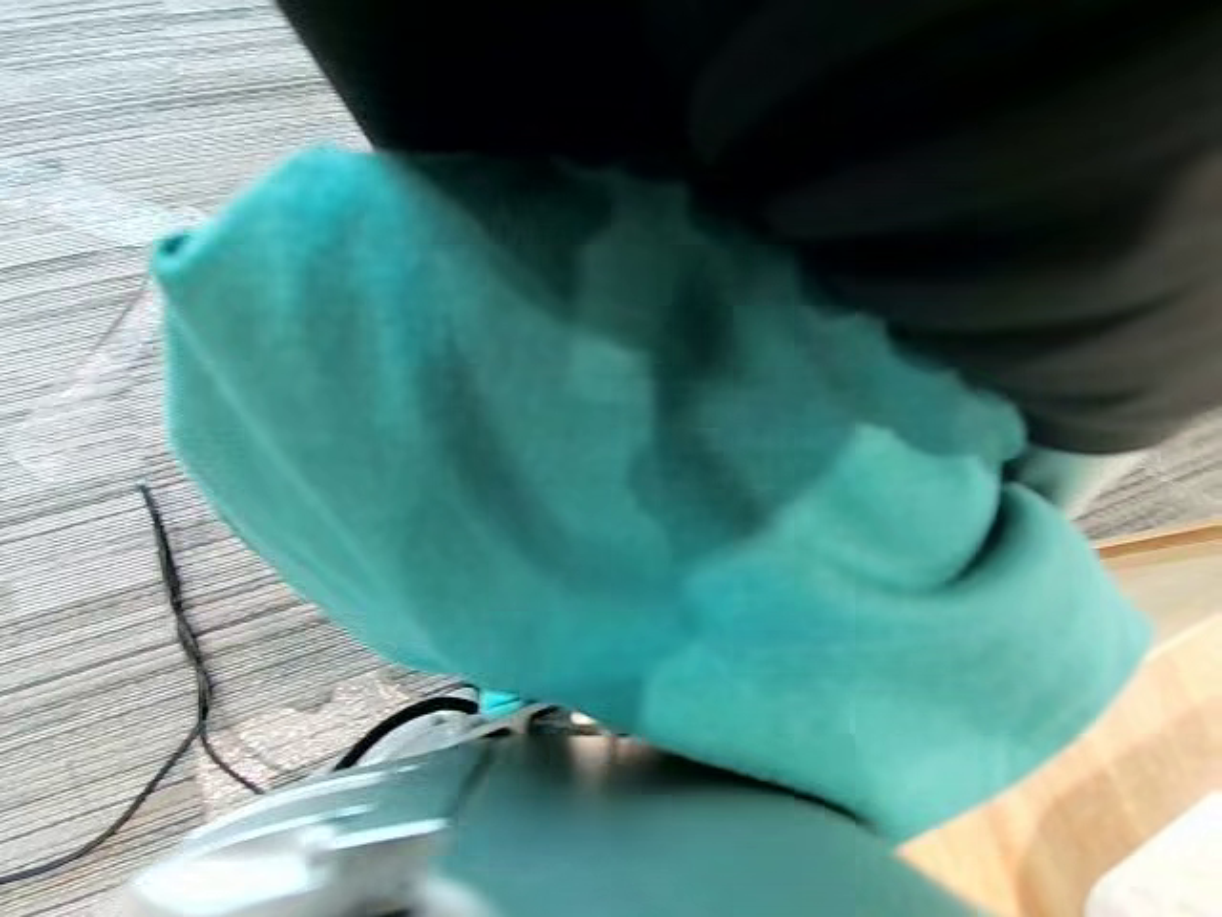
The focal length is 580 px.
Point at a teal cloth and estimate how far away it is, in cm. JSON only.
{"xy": [545, 425], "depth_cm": 7.7}
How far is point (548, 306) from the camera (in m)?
0.074
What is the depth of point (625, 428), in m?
0.076
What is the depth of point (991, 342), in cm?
7.4
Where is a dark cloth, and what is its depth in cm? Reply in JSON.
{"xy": [990, 172], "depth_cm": 6.0}
